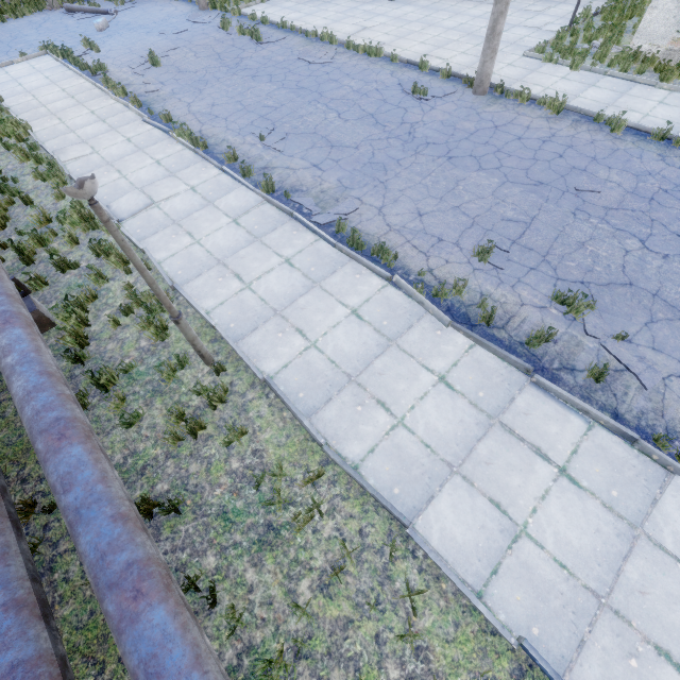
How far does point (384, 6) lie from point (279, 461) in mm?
22529

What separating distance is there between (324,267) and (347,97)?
26.6 feet

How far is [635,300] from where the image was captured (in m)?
6.16

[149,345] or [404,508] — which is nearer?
[404,508]

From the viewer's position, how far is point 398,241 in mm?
7367

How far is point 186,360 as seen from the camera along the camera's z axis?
5.87 metres

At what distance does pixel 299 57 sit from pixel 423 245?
38.5ft

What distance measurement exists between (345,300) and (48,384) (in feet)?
15.2

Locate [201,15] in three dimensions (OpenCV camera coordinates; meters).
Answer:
(-7.37, -17.26, 18.08)

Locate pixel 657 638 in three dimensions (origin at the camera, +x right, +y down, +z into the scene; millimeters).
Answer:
(3407, 3202, 3652)

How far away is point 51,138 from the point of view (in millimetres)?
10984

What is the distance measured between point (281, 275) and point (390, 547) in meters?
5.12

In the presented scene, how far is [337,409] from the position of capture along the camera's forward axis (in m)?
5.29

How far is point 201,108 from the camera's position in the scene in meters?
11.6

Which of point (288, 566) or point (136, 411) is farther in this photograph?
point (136, 411)

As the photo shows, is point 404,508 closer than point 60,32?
Yes

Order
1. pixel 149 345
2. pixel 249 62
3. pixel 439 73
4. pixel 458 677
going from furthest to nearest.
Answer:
pixel 249 62
pixel 439 73
pixel 149 345
pixel 458 677

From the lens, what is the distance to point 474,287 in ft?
21.4

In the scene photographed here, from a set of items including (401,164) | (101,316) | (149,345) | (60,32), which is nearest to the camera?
(149,345)

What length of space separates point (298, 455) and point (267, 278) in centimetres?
366

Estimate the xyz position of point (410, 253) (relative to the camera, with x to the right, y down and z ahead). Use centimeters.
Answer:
(149, -182, 715)

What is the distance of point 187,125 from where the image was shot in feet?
33.4

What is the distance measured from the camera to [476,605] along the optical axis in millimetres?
3777
